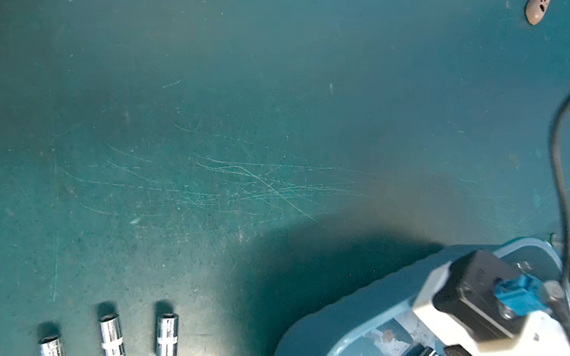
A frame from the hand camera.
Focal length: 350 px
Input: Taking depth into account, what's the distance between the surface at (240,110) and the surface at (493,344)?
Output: 18.3 centimetres
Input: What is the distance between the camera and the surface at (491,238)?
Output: 35.7 centimetres
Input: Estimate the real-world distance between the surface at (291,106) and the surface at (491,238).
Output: 23.6 centimetres
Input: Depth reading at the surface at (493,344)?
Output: 18.9 centimetres
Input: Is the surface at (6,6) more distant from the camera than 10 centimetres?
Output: yes
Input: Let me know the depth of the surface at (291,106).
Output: 25.3 centimetres
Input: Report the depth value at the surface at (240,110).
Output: 23.4 centimetres
